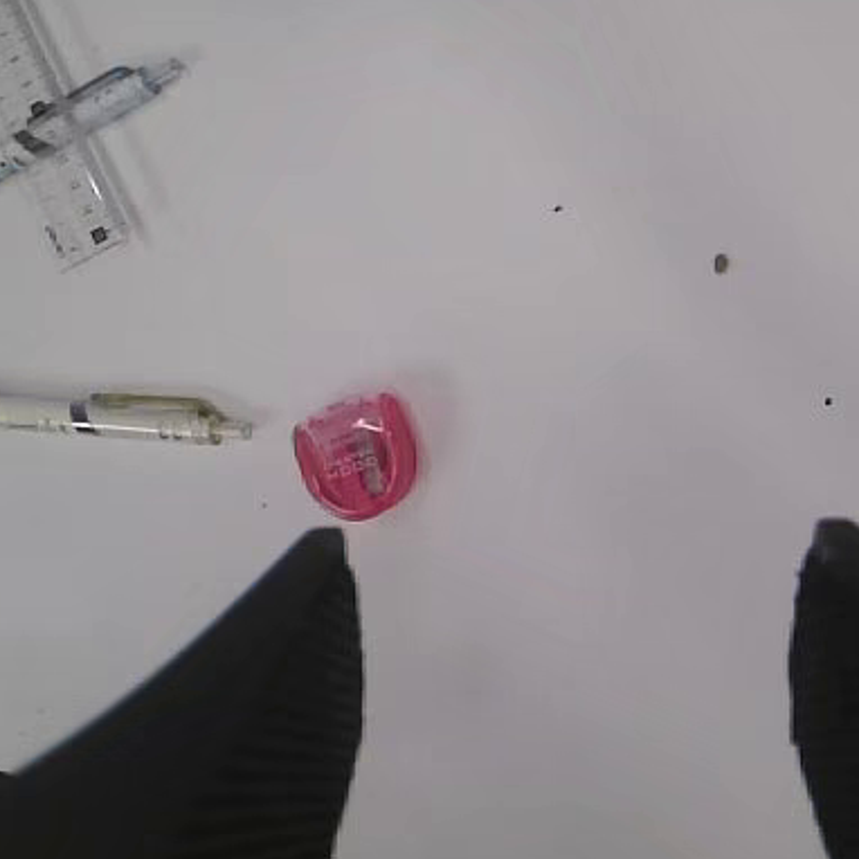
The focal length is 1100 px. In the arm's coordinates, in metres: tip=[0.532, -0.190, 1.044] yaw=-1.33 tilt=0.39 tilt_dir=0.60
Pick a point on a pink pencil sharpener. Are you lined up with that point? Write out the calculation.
Pink pencil sharpener: pixel (354, 446)
Going straight down, the gripper lands at: (662, 352)
Error right in the image ≈ -0.103 m
Error up in the image ≈ -0.030 m
Image right, in the arm's axes = (cos(yaw), sin(yaw)) = (cos(-1.33), sin(-1.33)) = (0.238, -0.971)
Image up, in the arm's axes = (-sin(yaw), cos(yaw)) = (0.971, 0.238)
Move = error right × image right + error up × image up = -0.103 × (0.238, -0.971) + (-0.030) × (0.971, 0.238) = (-0.054, 0.093) m
Goal = tip + move = (0.532, -0.190) + (-0.054, 0.093) = (0.478, -0.097) m
Length of the move = √((-0.054)² + 0.093²) = 0.108 m
Lined up (within 0.02 m)? 0.108 ≥ 0.02, so no
